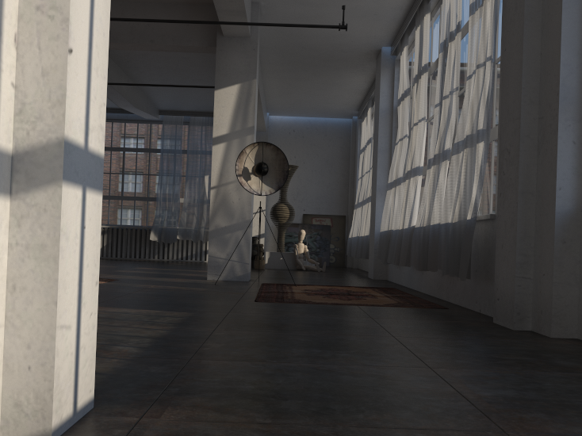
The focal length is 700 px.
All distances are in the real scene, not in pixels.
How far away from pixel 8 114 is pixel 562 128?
376 centimetres

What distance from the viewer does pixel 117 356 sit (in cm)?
321

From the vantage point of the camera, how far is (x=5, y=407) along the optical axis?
1.82m

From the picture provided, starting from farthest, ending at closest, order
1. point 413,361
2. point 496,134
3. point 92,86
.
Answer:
point 496,134 > point 413,361 > point 92,86

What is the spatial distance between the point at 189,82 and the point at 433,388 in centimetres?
1337

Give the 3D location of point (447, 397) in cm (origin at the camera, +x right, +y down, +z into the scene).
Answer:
(58, 66, 257)

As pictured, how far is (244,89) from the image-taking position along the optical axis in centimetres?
1002

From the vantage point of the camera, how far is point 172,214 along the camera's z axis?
18350 millimetres

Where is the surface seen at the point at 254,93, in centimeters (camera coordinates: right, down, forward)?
(-51, -176, 1002)

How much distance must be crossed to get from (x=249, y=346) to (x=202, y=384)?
105cm

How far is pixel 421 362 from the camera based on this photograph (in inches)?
132

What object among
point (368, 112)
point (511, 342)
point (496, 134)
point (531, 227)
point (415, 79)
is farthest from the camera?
point (368, 112)

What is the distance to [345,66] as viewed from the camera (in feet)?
44.0

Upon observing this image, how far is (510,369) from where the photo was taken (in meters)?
3.26

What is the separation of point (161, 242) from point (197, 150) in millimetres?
2627

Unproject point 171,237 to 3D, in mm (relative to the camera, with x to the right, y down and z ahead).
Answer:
(-3067, 501, 18046)

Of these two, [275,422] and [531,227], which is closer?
[275,422]

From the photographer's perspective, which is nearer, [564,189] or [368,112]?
[564,189]

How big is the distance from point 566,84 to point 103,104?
3.42m

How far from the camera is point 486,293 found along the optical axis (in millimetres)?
6050

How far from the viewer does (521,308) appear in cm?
492

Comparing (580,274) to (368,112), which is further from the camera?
(368,112)

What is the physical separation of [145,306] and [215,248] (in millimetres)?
4292
